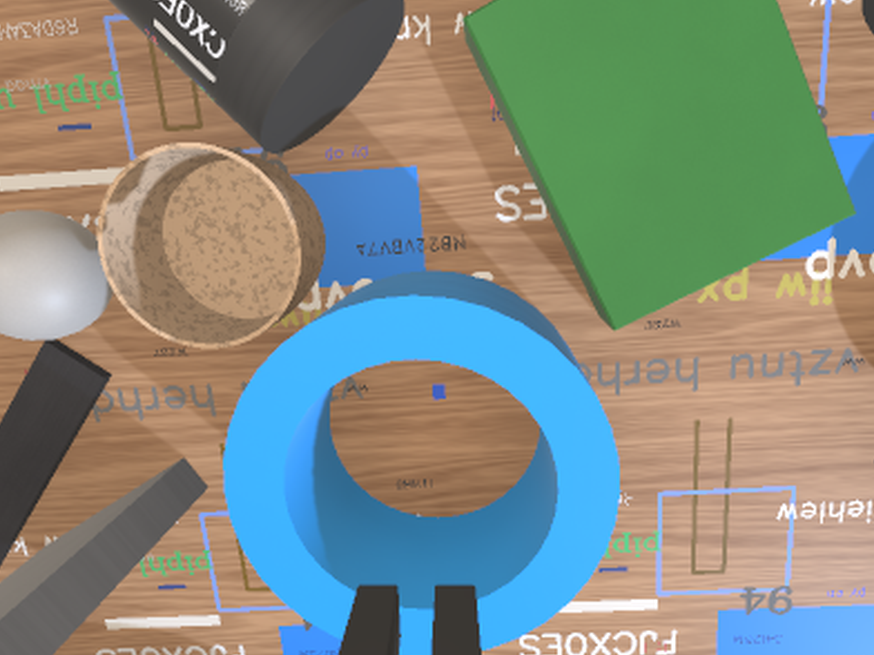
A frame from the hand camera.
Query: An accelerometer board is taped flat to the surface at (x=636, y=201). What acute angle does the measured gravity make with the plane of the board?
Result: 90 deg
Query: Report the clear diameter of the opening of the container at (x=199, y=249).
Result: 0.05 meters
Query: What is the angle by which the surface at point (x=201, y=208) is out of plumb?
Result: 90 deg
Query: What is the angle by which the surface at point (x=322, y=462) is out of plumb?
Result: 0 deg
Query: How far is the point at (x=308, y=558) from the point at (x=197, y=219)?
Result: 0.11 meters
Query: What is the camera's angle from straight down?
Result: 14 deg
